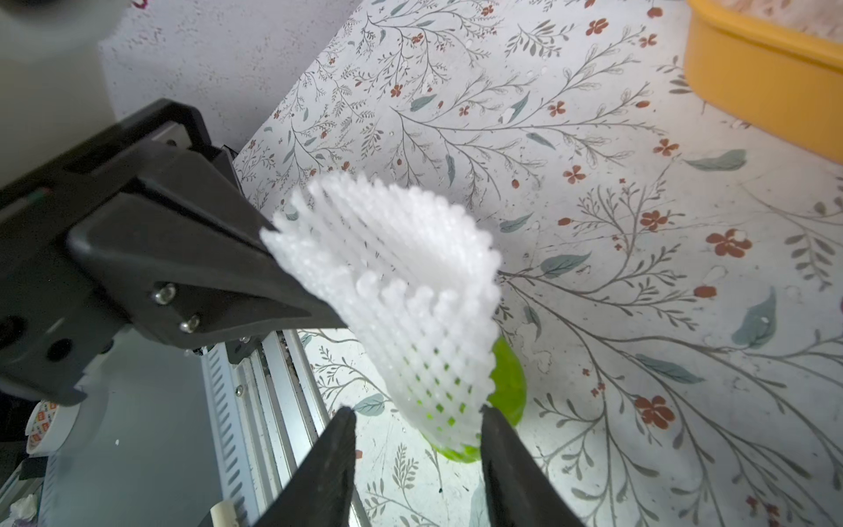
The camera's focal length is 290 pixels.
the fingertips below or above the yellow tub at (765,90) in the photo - below
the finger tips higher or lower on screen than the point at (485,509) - higher
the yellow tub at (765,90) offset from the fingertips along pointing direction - 111 millimetres
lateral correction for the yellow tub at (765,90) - right
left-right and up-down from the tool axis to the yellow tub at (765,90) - right by 179 millimetres, up by 92 millimetres
